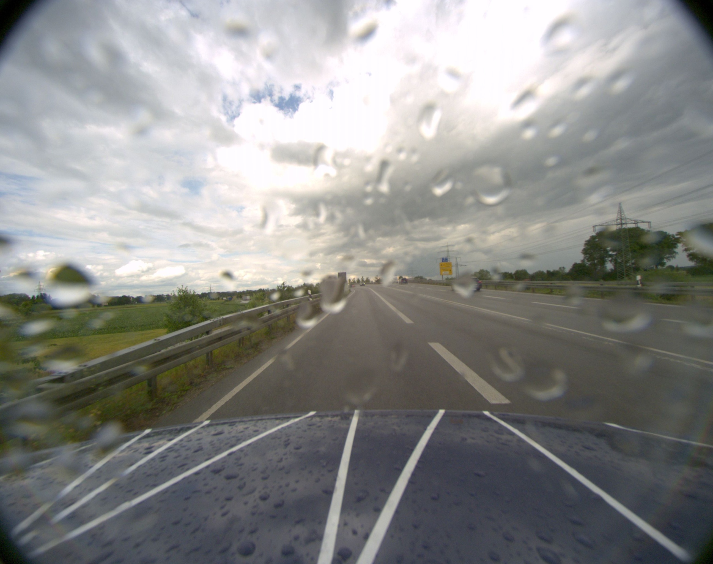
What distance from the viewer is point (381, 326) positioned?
930 centimetres

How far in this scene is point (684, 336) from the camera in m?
6.24

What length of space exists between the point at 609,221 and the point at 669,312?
87882mm

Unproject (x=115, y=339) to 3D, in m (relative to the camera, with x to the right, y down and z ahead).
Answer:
(-30.26, 6.85, 31.30)

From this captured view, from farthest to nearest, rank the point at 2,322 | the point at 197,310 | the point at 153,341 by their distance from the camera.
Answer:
the point at 153,341 > the point at 197,310 > the point at 2,322

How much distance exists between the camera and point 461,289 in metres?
26.9

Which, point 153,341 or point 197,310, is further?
point 153,341

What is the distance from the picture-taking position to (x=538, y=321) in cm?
899

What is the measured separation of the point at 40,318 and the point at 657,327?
18.9 meters

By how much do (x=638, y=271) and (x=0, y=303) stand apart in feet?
216

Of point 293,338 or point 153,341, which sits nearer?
point 293,338

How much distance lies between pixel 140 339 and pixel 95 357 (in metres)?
7.51

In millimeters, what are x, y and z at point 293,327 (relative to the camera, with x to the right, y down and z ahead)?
(-2476, 1642, 9571)

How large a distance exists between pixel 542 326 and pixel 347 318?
7305mm

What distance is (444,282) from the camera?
1757 inches

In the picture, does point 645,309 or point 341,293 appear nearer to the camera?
point 645,309

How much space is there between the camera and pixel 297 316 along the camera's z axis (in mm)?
11389

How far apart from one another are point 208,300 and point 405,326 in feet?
50.9

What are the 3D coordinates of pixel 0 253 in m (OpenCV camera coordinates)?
(-11.10, -0.96, 7.78)

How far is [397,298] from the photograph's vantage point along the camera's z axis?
73.6ft

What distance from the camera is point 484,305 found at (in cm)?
1459

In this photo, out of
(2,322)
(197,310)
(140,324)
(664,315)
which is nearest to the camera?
(2,322)

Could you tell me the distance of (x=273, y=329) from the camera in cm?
904
